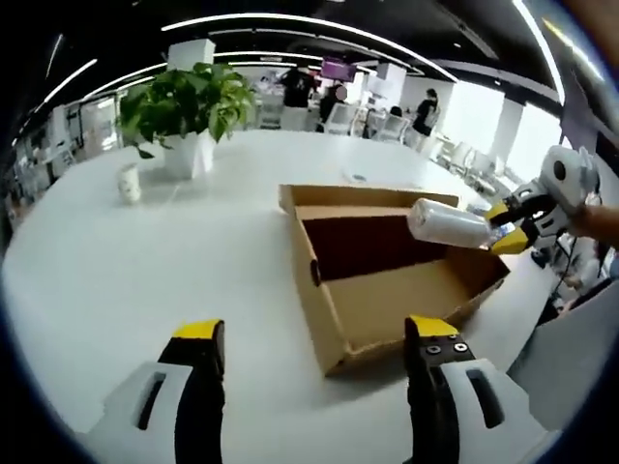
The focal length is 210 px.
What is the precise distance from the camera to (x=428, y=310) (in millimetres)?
250

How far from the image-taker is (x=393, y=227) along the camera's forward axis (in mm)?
277

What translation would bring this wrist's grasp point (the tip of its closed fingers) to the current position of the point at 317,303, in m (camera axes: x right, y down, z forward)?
(0.004, 0.014, 0.050)

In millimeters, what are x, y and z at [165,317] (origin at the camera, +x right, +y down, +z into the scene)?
(-186, 107, 185)

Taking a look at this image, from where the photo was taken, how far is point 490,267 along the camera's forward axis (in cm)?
23.7

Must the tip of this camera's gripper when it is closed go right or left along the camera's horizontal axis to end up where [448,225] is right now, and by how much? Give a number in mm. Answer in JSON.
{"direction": "right", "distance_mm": 108}

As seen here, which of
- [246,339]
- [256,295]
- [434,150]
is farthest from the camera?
[434,150]

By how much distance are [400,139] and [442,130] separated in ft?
9.25

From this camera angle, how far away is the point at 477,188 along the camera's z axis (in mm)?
2929

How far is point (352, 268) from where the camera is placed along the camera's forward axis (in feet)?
0.96

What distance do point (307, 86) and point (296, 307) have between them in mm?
2844

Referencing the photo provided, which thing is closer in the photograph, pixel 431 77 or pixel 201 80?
pixel 201 80

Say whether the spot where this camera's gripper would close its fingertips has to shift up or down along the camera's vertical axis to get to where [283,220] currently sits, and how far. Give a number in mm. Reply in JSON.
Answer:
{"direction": "up", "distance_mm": 69}

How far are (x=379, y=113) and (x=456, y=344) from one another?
13.594 ft

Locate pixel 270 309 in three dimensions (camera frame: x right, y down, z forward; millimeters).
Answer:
(-55, 95, 230)

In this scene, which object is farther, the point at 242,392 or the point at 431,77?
the point at 431,77

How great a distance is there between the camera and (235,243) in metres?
0.31

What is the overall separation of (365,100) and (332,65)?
105.4 cm

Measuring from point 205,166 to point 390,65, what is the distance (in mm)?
6984

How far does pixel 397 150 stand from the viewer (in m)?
1.02

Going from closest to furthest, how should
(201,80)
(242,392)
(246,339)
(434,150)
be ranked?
1. (242,392)
2. (246,339)
3. (201,80)
4. (434,150)

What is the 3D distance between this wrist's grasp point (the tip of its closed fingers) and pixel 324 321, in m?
0.05

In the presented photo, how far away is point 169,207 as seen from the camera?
1.151ft

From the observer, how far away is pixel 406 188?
23.21 inches

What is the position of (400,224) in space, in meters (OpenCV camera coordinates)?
(0.122, -0.009, 0.279)

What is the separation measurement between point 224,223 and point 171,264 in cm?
12.2

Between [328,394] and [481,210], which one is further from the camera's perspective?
[481,210]
